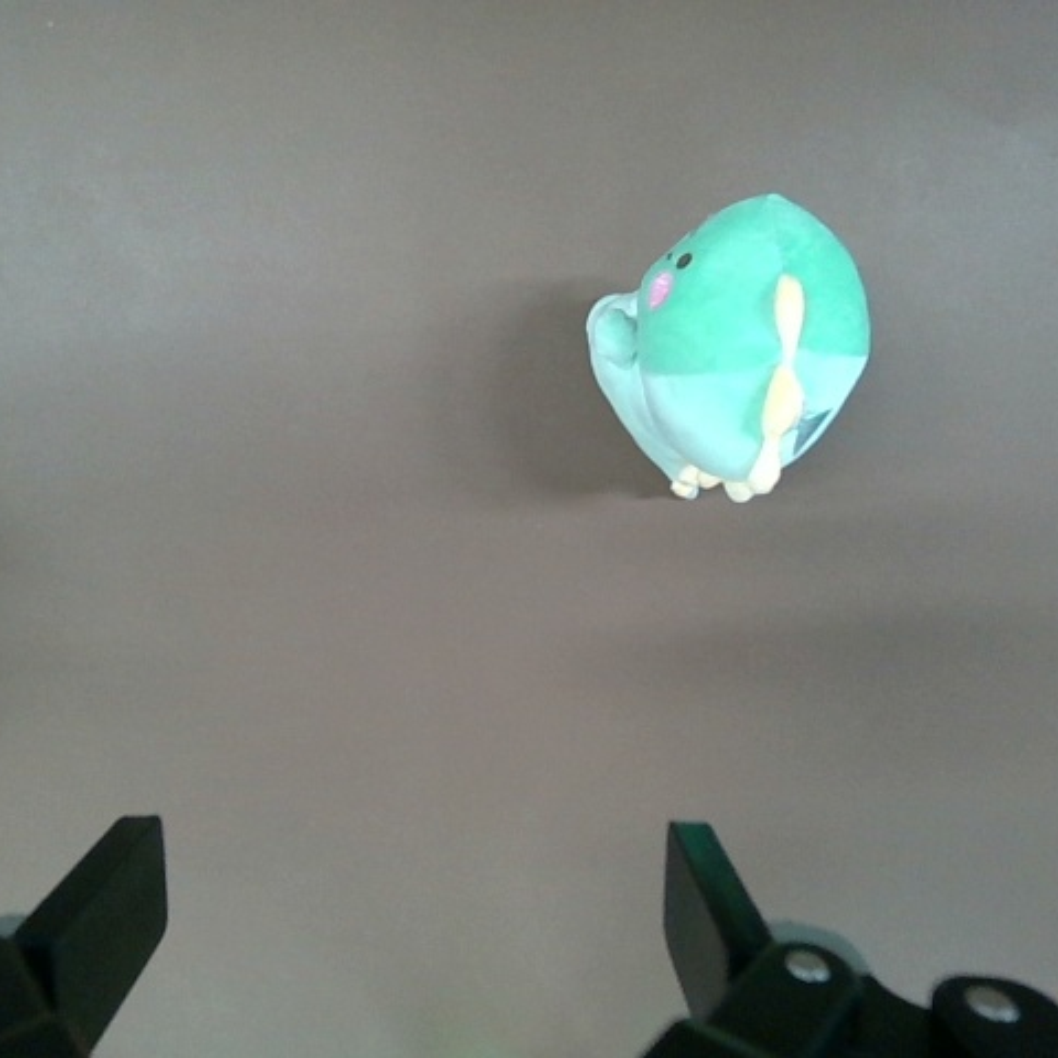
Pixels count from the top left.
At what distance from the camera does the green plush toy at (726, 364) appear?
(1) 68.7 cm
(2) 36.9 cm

2

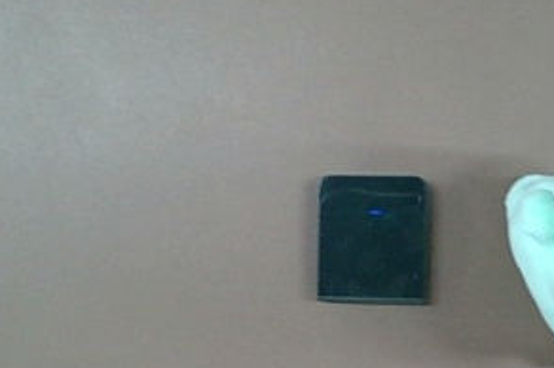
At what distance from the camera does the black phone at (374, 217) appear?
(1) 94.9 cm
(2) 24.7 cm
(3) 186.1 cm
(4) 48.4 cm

4

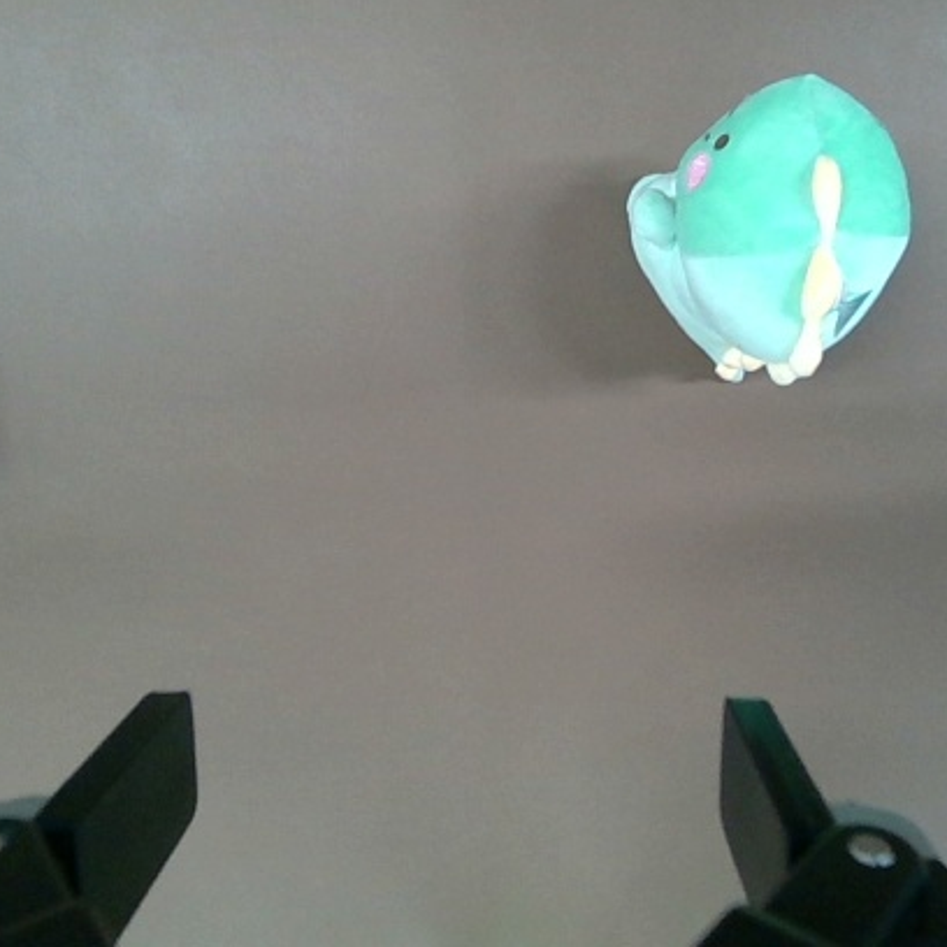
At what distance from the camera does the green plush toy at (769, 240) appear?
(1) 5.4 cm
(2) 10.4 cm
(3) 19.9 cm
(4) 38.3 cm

4

